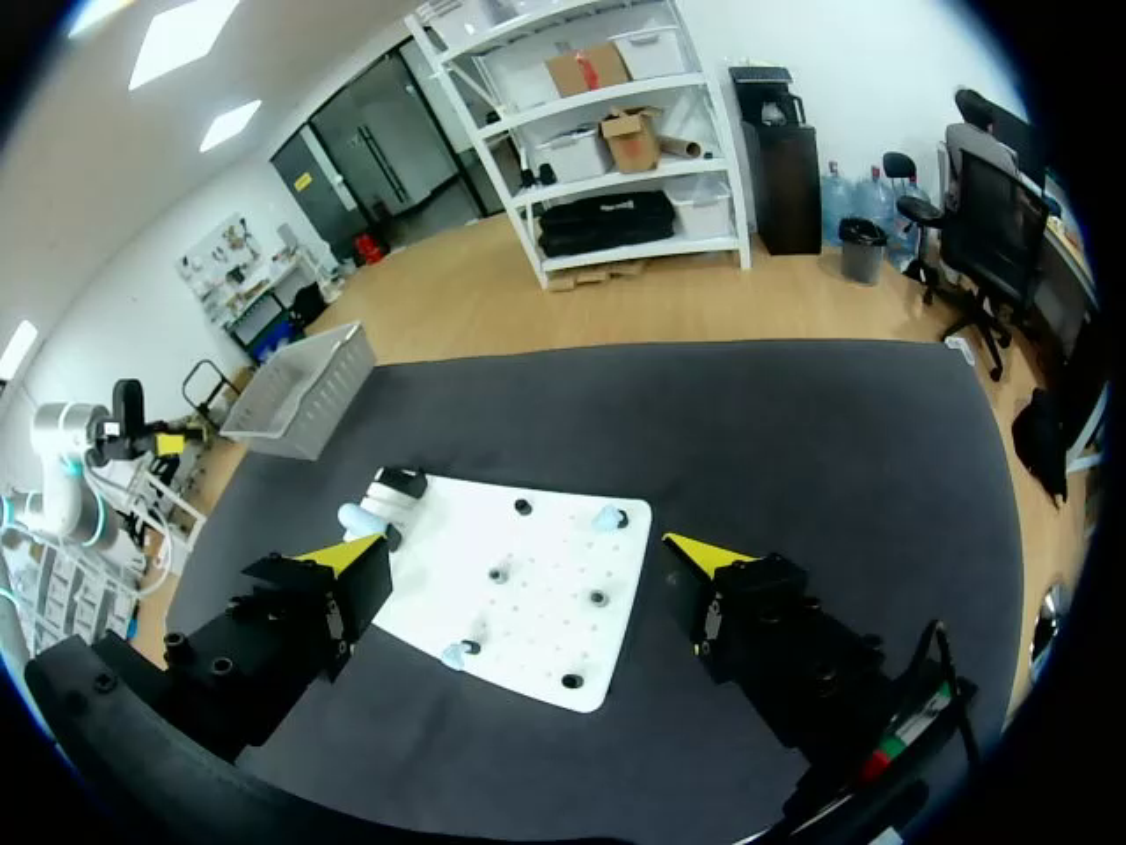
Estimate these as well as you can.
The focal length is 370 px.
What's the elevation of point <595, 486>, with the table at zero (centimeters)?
approx. 0.0 centimetres

